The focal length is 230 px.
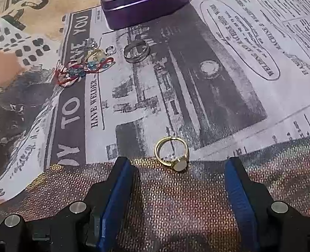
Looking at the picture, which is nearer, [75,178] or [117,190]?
[117,190]

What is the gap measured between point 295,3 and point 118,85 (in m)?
0.203

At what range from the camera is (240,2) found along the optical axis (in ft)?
0.639

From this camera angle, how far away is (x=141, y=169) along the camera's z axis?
12.1 cm

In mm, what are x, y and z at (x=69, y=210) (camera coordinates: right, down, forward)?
(-33, 32, 79)

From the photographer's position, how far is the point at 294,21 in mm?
171

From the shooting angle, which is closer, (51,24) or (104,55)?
(104,55)

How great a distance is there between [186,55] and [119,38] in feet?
0.233

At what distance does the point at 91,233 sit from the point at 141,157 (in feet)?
0.196

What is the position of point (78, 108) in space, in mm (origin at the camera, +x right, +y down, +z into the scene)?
(-54, -12, 155)

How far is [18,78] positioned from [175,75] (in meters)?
0.136

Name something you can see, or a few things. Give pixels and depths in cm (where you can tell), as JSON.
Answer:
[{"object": "purple heart-shaped tin", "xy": [151, 5], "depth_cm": 19.7}, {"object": "gold ring", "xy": [172, 153]}, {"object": "silver band", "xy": [136, 51]}]

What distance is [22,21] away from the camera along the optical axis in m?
0.221

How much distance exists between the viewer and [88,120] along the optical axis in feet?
0.482

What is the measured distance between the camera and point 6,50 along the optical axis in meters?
0.187

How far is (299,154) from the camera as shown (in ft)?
0.350

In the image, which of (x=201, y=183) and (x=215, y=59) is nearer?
(x=201, y=183)

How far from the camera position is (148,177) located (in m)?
0.118
